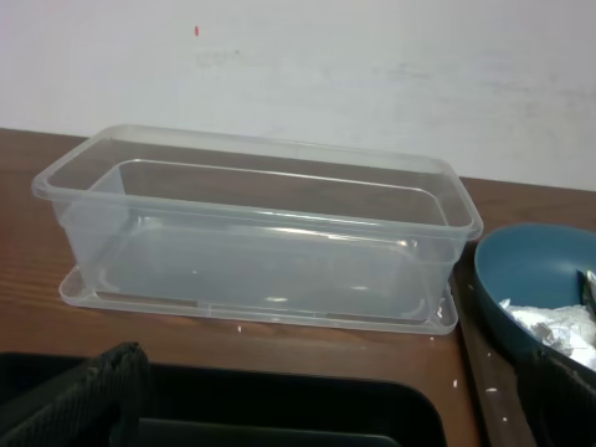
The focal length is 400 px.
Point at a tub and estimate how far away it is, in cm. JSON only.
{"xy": [257, 230], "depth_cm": 30.7}
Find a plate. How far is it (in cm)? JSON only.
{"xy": [541, 266], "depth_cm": 41.0}
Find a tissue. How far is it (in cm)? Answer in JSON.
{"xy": [554, 325], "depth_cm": 30.5}
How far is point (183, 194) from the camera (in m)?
0.436
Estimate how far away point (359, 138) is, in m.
0.599
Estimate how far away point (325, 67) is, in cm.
54.7
